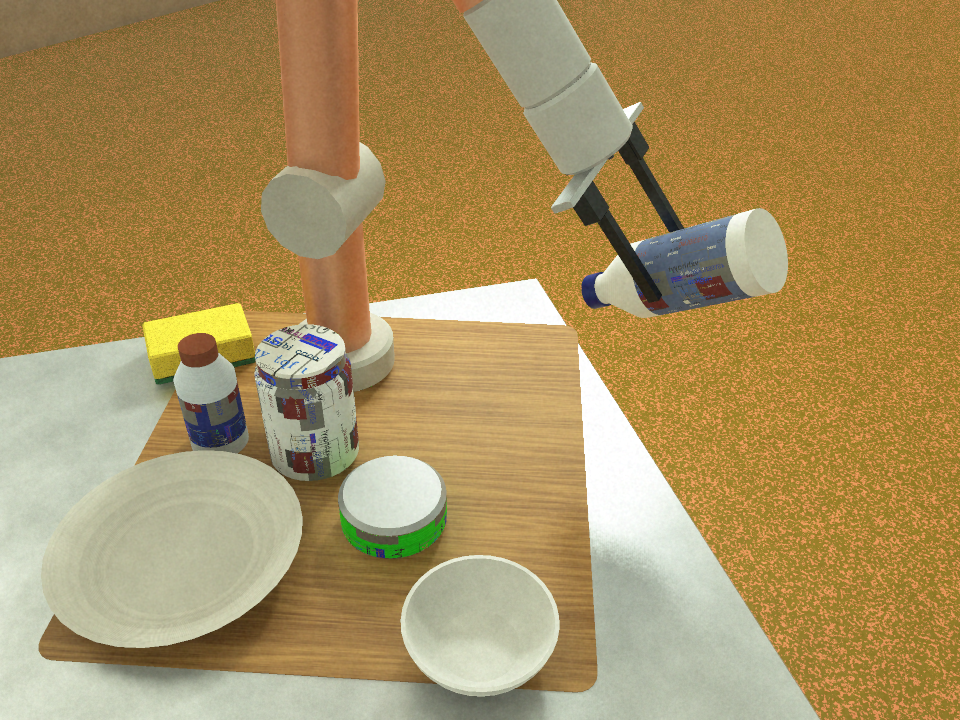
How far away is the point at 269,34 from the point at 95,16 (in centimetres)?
73.8

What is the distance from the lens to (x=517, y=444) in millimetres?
745

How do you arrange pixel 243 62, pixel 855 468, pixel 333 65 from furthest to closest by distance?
pixel 243 62 → pixel 855 468 → pixel 333 65

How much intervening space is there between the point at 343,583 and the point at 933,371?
1.616 meters

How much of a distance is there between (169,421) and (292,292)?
4.219 ft

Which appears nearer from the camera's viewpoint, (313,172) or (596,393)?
(313,172)

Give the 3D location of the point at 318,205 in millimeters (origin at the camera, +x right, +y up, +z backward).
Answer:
(-131, 126, -676)

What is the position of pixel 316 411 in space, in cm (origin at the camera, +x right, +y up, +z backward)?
(-12.9, -4.1, -65.4)

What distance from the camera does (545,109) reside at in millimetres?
575

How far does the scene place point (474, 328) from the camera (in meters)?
0.884

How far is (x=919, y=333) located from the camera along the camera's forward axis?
192.0 cm

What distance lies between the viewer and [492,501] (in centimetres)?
69.1

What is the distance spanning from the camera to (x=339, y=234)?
68.7 cm

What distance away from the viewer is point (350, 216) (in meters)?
0.685

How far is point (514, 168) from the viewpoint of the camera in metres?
2.585

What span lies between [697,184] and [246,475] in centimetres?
211.2

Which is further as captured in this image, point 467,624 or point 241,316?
point 241,316
